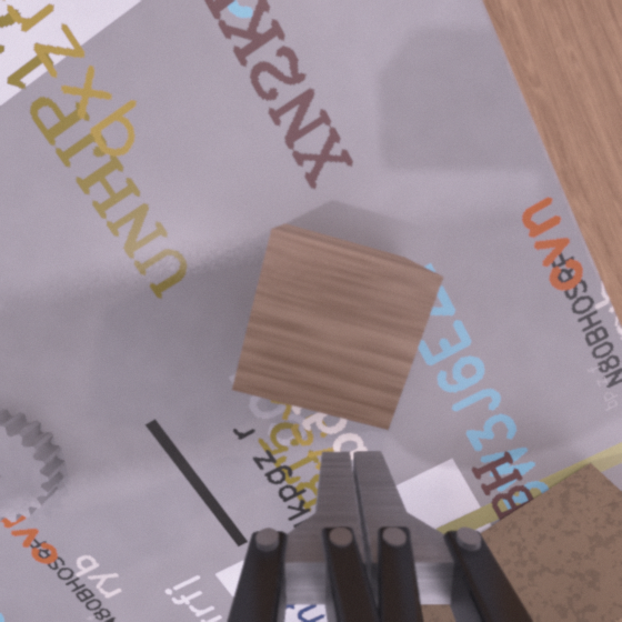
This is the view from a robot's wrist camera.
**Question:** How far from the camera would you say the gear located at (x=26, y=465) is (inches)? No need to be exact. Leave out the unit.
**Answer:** 5

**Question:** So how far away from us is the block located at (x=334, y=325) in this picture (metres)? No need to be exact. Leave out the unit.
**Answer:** 0.09

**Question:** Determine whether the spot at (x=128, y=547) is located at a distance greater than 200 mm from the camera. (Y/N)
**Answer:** N

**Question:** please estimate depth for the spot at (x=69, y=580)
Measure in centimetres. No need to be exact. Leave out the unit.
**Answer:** 16

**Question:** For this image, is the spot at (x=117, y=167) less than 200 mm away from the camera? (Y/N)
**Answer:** Y

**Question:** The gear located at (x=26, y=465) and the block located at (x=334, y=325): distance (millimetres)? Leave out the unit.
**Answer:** 121

